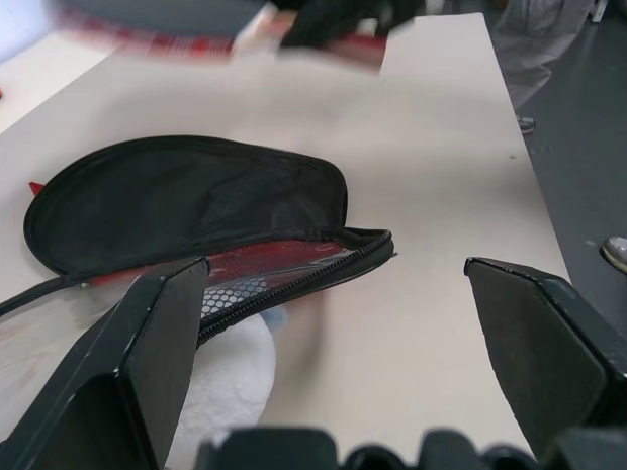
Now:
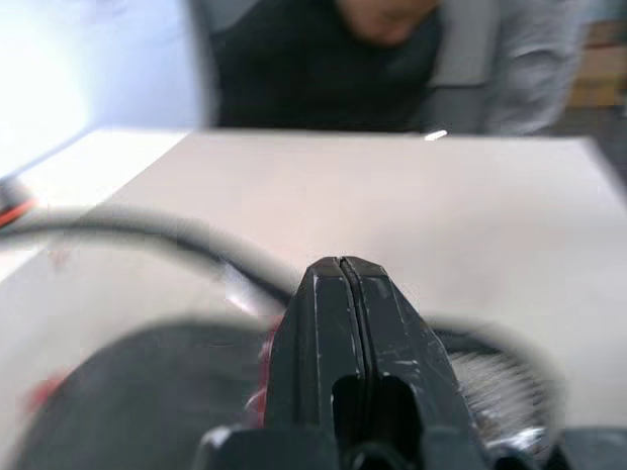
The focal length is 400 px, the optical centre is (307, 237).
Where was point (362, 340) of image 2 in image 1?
on the gripper
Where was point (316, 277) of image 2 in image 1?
on the gripper
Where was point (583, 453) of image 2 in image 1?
on the gripper
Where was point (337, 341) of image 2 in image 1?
on the gripper
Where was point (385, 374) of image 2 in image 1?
on the gripper
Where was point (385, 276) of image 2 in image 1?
on the gripper
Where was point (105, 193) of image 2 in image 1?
[66, 81]
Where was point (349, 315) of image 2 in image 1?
on the gripper
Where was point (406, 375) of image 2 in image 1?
on the gripper
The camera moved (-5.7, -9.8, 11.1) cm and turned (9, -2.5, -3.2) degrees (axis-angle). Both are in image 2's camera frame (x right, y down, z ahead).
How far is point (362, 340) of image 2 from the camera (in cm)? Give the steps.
In image 1: it moves with the camera, so can't triangulate
Depth by eye ≈ 6.5 cm
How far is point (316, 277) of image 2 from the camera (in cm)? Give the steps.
In image 1: it moves with the camera, so can't triangulate
Depth by eye ≈ 7.9 cm
